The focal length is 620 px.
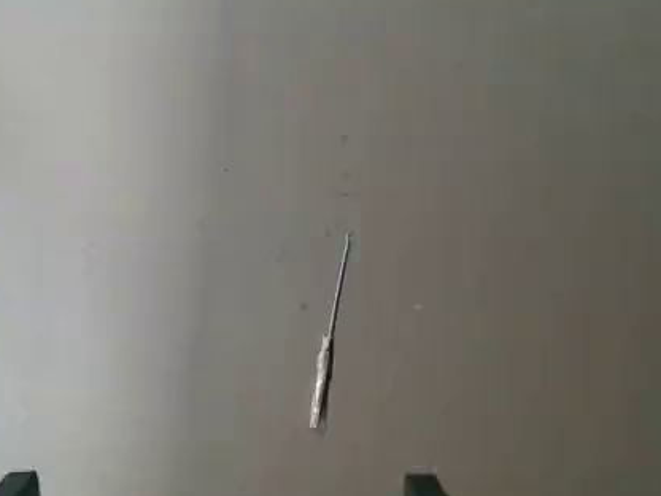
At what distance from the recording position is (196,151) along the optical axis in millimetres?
610

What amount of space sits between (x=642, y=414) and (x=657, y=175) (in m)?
0.235

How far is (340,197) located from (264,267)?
0.103 metres

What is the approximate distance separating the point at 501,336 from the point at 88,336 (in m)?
0.415

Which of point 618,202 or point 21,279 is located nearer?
point 21,279

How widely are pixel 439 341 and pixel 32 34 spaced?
514 mm

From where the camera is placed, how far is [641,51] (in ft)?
2.099

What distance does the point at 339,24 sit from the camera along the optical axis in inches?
24.42

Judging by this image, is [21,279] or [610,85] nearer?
[21,279]

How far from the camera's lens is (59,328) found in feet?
1.967

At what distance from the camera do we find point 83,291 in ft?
1.973

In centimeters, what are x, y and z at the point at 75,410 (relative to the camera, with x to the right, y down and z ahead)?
(-26.1, 16.7, 60.0)

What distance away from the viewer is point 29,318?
0.597 meters

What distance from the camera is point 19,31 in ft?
1.960

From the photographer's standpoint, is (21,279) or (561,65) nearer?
(21,279)

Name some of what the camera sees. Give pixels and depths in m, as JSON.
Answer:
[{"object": "test tube brush", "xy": [329, 336], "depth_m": 0.619}]

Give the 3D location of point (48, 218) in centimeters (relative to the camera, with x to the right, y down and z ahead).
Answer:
(-28.7, -3.0, 59.9)

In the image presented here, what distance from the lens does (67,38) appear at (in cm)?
60.1
